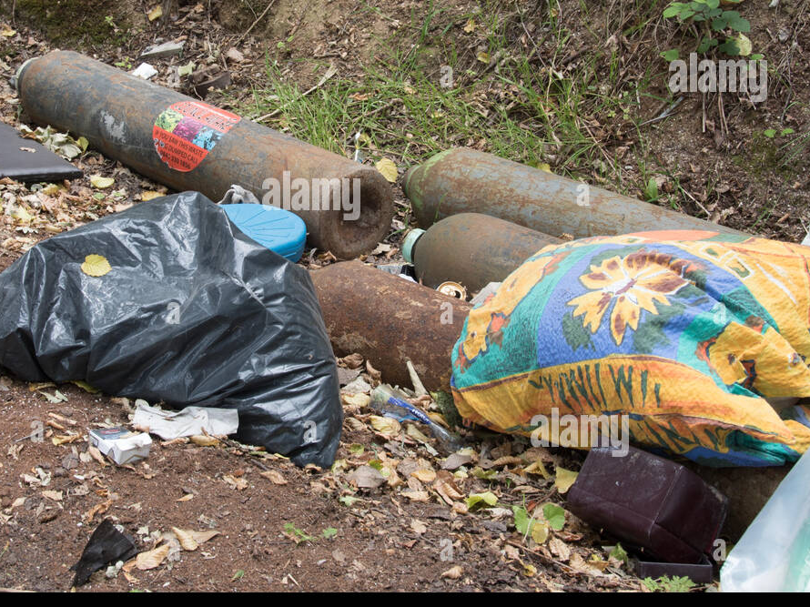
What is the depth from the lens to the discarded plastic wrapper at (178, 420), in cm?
277.0
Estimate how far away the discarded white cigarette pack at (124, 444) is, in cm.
260.9
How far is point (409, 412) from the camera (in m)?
3.291
